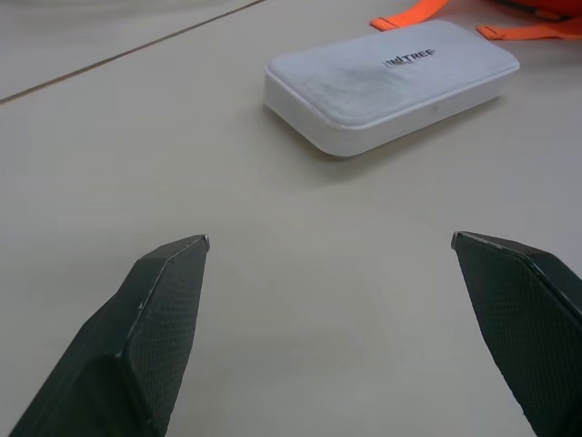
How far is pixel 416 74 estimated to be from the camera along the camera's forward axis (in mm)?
215

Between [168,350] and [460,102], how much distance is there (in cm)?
22.6

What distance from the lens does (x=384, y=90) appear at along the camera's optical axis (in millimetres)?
201

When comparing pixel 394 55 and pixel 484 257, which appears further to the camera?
pixel 394 55

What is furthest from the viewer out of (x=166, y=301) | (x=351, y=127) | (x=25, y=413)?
(x=351, y=127)

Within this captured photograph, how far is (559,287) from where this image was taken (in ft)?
0.208

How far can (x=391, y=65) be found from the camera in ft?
0.718

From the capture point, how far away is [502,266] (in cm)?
7.8

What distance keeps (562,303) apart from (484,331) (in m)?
0.027

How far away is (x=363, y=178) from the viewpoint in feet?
0.661

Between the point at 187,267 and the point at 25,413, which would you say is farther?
the point at 187,267

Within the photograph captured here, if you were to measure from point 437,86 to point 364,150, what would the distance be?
63mm

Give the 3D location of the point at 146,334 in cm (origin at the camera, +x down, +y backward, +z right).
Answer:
(2.0, -6.1, -2.5)

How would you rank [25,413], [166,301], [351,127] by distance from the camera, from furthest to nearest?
1. [351,127]
2. [166,301]
3. [25,413]

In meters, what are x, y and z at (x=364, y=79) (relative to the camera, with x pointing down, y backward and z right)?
(-0.081, -0.206, 0.042)

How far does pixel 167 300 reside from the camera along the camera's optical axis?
7.0cm

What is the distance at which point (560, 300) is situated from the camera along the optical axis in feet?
0.202

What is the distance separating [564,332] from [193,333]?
7.4 cm

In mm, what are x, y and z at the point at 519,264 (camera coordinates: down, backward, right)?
(9, -72, 46)

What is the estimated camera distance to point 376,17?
0.332 metres

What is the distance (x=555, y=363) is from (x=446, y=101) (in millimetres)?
186

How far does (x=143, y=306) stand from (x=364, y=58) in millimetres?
208

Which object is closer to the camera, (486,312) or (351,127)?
(486,312)
